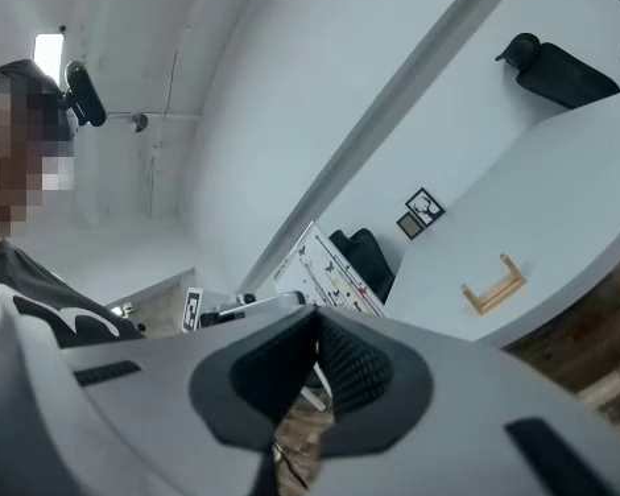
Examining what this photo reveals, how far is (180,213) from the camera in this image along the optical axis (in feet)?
9.393

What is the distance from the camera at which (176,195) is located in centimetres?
259.6

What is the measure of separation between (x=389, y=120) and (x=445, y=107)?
1.092 ft

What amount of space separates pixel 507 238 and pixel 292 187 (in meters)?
1.312

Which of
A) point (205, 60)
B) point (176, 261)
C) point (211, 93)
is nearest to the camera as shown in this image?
point (205, 60)

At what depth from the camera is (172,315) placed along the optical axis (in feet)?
13.062

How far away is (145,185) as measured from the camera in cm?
226.3

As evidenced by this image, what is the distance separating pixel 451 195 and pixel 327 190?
82.9cm

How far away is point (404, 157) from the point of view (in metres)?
1.022

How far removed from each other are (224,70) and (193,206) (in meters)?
1.744

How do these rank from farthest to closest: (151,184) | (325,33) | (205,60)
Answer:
(151,184), (205,60), (325,33)

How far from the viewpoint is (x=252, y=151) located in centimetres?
154.2

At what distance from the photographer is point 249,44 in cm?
114.7

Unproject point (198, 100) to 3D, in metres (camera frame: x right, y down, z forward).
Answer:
(-1.226, -1.492, 1.627)

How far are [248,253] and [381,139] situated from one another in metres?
1.633

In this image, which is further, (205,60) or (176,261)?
(176,261)

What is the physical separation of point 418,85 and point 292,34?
3.229 feet

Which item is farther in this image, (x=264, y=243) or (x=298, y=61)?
(x=264, y=243)

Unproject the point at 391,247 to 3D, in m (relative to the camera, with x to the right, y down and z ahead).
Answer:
(0.544, 0.006, 1.289)

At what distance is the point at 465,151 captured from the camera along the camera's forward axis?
2.673 ft

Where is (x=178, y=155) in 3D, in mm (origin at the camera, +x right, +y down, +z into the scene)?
(-1642, -1073, 2066)

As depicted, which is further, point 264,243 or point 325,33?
point 264,243

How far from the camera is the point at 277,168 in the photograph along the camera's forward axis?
144.8cm
